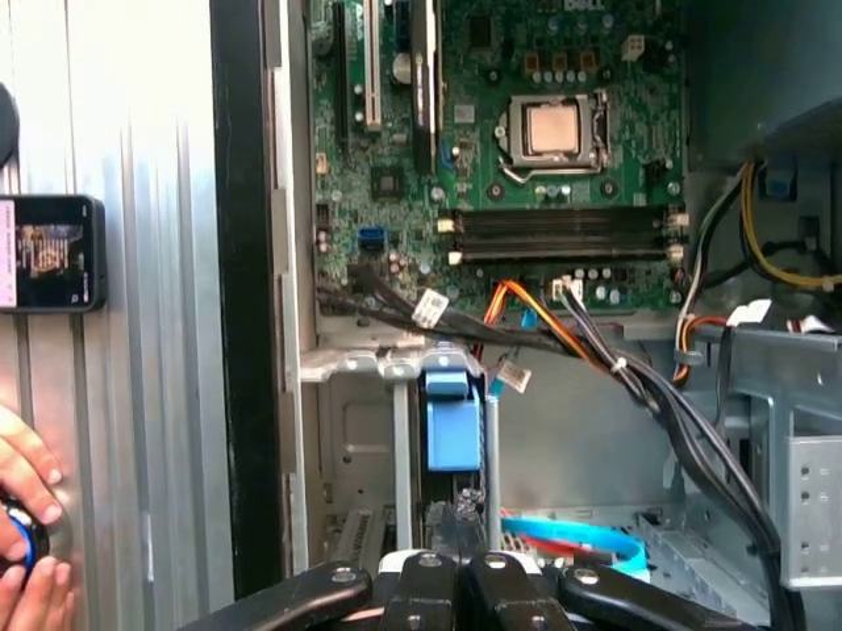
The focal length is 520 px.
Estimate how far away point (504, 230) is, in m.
0.334
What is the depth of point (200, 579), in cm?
37.1
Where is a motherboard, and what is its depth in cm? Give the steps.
Position in the image: (497, 141)
Edges: (315, 156), (682, 156)
Apparent size = 682 − 315 = 367 px
True size ≈ 24.2 cm
Distance from the camera = focal length × true size / apparent size = 520 × 24.2 / 367 = 34.3 cm
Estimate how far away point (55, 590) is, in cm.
34.9
